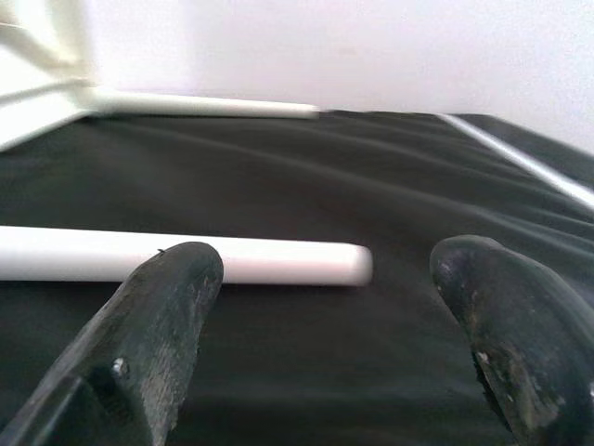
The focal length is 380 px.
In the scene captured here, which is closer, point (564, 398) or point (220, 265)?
point (564, 398)

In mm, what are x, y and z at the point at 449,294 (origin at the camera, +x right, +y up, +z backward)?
(36, -18, -89)

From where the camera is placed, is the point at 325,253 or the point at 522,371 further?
the point at 325,253

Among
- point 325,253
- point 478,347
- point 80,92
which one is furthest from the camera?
point 80,92

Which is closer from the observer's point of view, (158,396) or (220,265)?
(158,396)

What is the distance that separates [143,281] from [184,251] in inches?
0.64

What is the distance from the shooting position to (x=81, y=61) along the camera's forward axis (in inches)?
22.95

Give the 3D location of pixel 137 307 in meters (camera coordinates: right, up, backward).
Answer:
(-0.028, -0.015, -0.065)

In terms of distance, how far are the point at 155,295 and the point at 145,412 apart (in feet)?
0.062

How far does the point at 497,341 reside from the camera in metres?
0.069

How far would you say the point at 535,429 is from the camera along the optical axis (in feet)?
0.202

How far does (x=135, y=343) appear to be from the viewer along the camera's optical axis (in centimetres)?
6.0

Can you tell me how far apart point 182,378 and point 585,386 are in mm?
68

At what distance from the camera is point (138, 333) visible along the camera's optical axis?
0.201 ft

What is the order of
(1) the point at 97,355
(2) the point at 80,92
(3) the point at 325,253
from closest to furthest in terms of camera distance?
(1) the point at 97,355 < (3) the point at 325,253 < (2) the point at 80,92

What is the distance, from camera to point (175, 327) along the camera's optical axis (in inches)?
2.77

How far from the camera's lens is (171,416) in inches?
2.71

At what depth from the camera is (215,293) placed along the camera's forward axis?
3.80 inches

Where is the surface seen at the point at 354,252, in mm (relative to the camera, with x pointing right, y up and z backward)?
(36, -22, -237)

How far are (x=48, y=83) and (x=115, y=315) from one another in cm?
57.9

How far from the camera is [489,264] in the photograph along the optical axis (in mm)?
77
